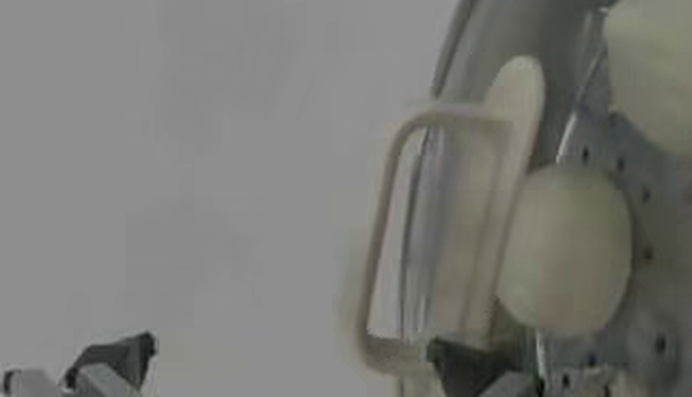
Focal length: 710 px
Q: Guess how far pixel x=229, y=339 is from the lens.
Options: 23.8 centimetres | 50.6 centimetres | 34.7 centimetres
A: 50.6 centimetres
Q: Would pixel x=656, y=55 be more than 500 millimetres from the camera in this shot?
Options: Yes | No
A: No
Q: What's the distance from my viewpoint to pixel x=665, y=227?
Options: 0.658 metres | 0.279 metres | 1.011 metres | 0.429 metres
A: 0.279 metres
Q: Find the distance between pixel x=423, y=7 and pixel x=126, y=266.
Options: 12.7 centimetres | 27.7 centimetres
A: 27.7 centimetres
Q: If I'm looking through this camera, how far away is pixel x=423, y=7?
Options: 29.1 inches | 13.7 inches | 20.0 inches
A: 20.0 inches
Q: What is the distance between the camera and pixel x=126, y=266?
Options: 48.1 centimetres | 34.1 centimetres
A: 48.1 centimetres
